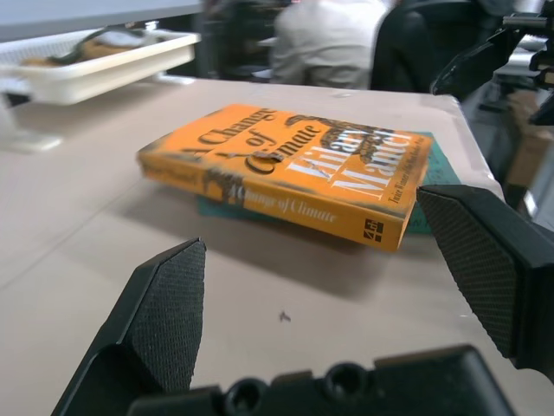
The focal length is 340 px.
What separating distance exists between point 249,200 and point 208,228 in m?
0.039

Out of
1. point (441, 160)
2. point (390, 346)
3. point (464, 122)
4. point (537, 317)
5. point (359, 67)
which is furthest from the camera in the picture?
point (359, 67)

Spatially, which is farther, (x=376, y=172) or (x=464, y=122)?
(x=464, y=122)

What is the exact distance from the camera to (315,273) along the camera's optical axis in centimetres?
24.0

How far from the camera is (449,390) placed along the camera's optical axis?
0.045 metres

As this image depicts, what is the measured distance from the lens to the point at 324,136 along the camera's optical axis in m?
0.327

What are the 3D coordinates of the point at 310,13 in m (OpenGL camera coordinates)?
(0.090, 0.527, -0.906)

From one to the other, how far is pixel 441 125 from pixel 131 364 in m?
0.562

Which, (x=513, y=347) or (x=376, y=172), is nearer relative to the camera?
(x=513, y=347)

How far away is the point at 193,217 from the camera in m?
0.300

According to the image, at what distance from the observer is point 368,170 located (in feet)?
0.894

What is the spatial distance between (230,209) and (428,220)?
0.204 metres

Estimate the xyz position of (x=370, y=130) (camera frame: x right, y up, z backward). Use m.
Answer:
(0.095, 0.080, -0.342)

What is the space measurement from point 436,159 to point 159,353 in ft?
1.120

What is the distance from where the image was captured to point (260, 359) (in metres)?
0.184

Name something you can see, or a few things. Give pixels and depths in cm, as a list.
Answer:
- seated person (321,39): 90.3 cm

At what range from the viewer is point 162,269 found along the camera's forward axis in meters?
0.081

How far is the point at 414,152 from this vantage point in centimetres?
30.0
